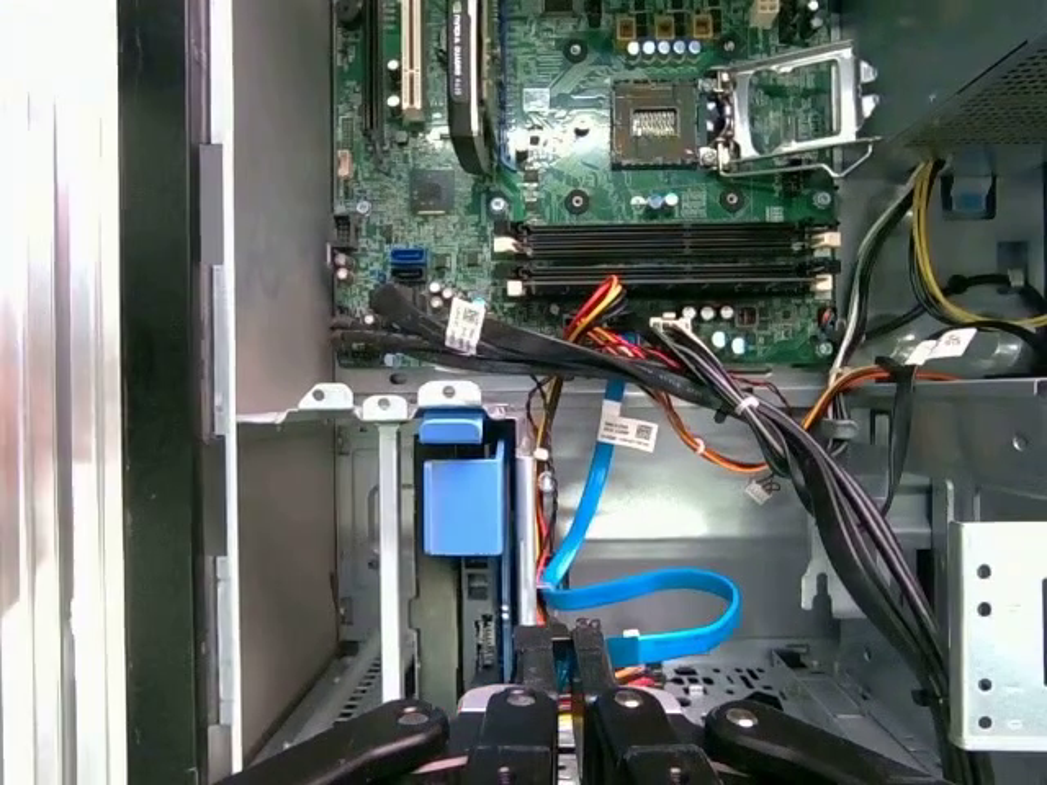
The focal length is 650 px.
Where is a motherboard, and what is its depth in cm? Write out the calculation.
Location: (525, 156)
Endpoints: (334, 182), (831, 182)
Apparent span = 831 − 334 = 497 px
True span ≈ 24.3 cm
Depth = focal length × true span ÷ apparent span = 650 × 24.3 ÷ 497 = 31.8 cm
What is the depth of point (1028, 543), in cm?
16.8
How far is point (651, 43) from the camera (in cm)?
30.6
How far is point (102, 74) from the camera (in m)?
0.342
